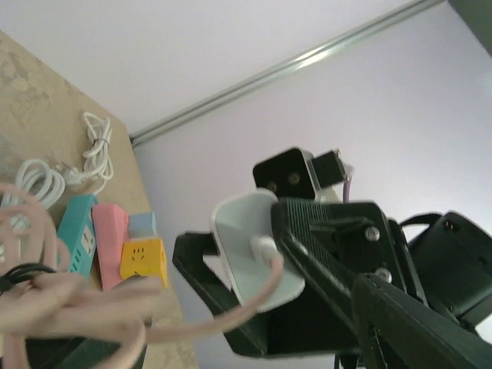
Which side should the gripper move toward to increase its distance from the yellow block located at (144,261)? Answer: right
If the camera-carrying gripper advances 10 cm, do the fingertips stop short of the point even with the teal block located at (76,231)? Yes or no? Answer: yes
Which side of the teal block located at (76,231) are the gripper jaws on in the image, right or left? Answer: right
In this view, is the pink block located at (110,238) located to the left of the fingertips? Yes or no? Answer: yes
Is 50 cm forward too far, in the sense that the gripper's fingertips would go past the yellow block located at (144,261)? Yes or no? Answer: yes
